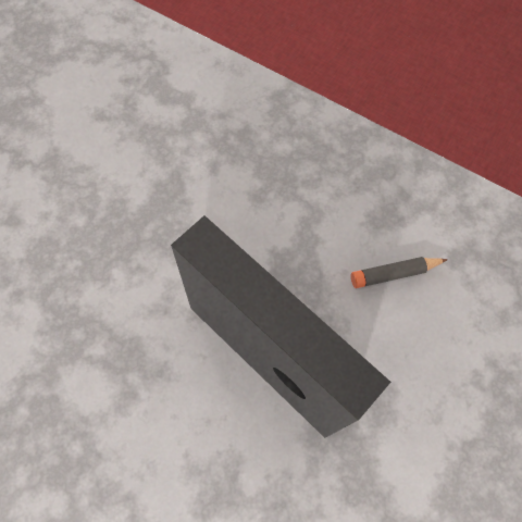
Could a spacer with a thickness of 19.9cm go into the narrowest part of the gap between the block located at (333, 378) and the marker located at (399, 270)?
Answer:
Nope.
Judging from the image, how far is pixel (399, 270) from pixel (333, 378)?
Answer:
Roughly 22.1cm.
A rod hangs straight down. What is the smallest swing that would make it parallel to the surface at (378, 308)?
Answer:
Roughly 90°.
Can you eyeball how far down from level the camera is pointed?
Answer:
Roughly 67°.
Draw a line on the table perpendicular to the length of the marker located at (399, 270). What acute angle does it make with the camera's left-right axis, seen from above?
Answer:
Roughly 72°.
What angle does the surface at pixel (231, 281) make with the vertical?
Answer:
Roughly 90°.
